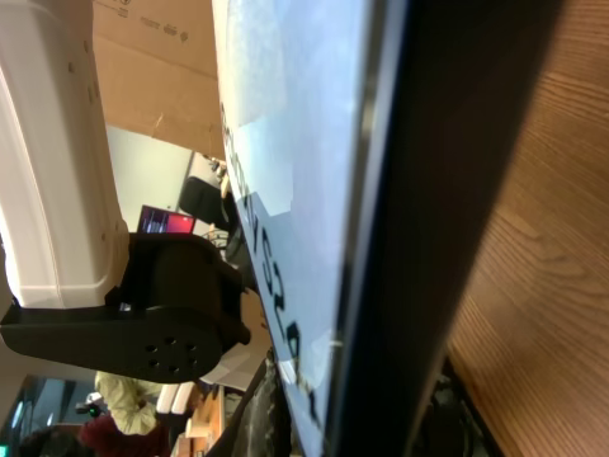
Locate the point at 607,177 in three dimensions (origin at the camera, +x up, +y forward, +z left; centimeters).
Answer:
(5.1, 40.5, -30.2)

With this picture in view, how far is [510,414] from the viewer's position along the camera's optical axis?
43.4 centimetres

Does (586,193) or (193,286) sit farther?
(586,193)

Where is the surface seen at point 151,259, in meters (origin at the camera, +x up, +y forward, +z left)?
(-0.022, 0.286, 0.106)

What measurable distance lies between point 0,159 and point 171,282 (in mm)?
120

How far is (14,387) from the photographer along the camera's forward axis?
3634mm

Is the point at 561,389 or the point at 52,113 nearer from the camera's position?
the point at 52,113

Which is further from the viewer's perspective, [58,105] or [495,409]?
[495,409]

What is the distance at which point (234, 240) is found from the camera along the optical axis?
10.884 ft

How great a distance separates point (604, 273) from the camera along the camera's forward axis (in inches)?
15.09

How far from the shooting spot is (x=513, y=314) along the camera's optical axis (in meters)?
0.463

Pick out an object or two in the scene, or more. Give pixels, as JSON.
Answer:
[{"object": "phone", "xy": [284, 191]}]

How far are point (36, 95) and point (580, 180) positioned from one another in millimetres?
480

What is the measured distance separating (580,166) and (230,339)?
401 millimetres

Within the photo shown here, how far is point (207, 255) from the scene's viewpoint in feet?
1.039

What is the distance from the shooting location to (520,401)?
1.400 ft

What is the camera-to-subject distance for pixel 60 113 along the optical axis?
0.655 feet

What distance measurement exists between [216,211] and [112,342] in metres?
3.114
